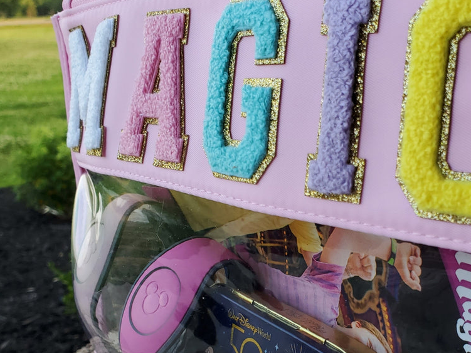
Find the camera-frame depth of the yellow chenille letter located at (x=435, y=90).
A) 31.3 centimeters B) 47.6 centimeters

A) 31.3 centimeters

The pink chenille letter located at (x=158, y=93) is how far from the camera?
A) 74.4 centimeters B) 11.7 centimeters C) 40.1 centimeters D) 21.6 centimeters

C) 40.1 centimeters

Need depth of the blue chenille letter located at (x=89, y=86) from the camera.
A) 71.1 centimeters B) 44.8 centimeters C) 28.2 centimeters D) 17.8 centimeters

B) 44.8 centimeters

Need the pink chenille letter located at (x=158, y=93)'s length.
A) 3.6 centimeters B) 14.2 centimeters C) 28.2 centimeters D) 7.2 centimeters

D) 7.2 centimeters

